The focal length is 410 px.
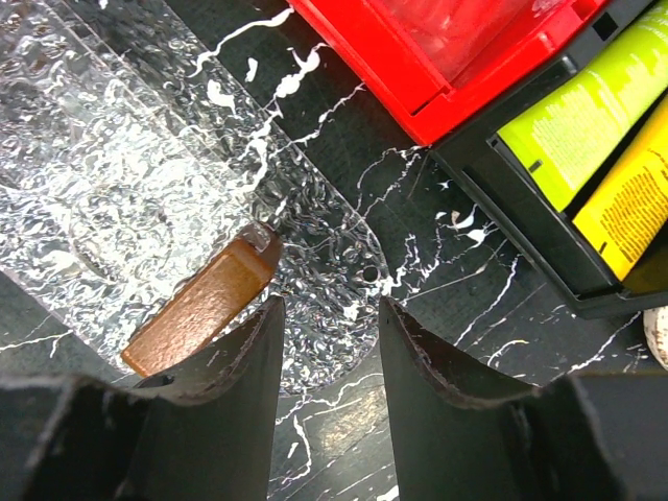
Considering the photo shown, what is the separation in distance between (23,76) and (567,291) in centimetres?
28.3

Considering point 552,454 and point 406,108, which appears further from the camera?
point 406,108

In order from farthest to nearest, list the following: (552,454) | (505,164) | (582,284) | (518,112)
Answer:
(582,284)
(505,164)
(518,112)
(552,454)

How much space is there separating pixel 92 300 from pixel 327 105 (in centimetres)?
15.9

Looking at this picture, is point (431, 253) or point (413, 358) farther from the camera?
point (431, 253)

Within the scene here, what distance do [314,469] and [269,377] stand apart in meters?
0.159

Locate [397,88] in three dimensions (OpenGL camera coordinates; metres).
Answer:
(0.025, 0.072, -0.176)

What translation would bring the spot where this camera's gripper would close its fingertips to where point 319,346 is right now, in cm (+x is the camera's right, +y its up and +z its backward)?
(-0.8, -3.1, -7.9)

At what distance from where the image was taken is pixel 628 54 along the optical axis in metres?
0.175

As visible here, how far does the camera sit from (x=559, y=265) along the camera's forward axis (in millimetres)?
196

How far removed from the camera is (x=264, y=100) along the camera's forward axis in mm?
205

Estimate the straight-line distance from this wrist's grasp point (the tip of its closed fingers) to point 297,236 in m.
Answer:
0.076

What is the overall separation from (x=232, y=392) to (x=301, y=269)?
0.148 metres

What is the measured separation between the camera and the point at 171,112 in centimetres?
20.1

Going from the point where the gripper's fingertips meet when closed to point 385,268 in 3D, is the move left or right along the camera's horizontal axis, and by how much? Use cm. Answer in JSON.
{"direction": "right", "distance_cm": 2.8}

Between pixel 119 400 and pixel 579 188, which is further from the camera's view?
pixel 579 188

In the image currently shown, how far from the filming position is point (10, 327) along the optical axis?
0.697 ft

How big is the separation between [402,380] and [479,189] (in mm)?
117

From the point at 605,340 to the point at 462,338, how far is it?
90mm

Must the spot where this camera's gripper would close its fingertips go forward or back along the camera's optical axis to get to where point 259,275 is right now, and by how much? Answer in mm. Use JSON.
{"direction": "back", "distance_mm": 20}

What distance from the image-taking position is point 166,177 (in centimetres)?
20.6

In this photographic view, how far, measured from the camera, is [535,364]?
0.242 metres

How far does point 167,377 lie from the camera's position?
7.8cm

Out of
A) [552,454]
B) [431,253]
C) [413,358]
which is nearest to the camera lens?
[552,454]

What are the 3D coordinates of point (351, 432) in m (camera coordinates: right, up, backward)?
(0.008, -0.104, -0.239)

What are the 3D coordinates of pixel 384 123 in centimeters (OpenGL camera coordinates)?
(2.4, 6.8, -21.2)

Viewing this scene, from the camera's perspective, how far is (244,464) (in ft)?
0.270
